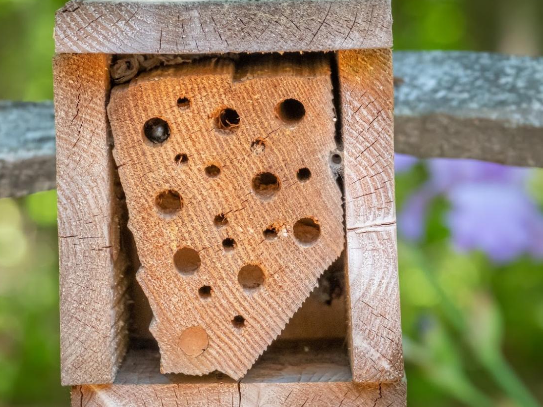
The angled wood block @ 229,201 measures 0.097 metres across.
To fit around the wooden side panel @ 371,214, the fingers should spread 0.022 metres.
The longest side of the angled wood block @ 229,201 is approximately 0.138 metres.
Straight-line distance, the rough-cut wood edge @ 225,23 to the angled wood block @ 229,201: 0.083 metres.
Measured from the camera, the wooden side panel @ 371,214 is 0.494 metres away.
